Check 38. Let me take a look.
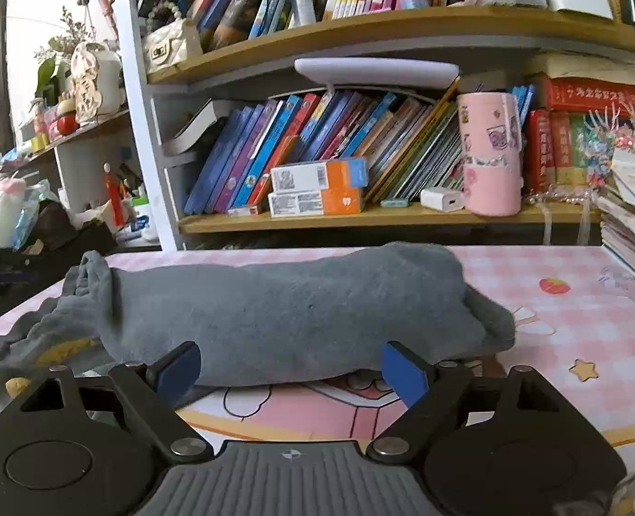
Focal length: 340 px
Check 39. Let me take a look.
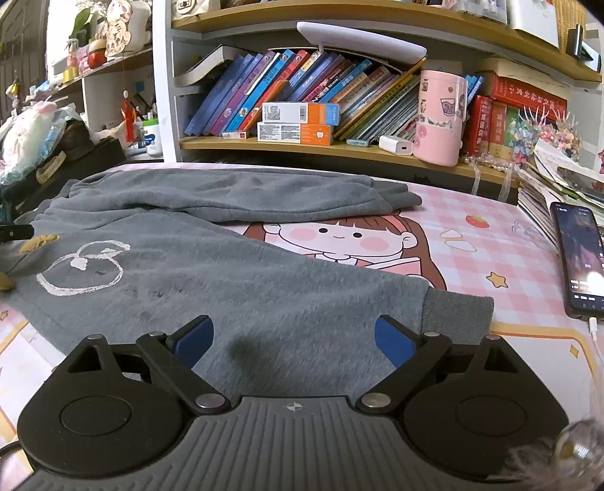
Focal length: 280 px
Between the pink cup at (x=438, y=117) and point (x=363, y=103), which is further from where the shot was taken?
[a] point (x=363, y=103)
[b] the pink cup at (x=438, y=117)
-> a
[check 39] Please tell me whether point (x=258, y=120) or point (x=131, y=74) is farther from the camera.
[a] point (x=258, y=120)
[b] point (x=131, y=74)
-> b
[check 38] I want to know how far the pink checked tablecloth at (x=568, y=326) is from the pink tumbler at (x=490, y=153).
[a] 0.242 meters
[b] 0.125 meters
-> a
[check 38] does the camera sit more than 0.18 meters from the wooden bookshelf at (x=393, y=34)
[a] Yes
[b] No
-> a
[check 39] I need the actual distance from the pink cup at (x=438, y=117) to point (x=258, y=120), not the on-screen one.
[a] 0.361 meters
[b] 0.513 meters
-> a
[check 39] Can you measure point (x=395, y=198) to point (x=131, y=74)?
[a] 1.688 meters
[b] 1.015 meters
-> b
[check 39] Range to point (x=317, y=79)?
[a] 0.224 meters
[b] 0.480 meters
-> b
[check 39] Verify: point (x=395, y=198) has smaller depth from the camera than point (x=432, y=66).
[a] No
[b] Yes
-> b
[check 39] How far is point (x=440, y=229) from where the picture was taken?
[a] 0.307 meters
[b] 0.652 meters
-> a
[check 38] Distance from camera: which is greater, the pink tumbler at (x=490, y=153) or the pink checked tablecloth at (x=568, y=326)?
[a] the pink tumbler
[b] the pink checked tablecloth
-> a
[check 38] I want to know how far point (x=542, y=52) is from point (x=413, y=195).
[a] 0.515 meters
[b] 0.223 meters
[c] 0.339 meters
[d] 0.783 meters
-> c
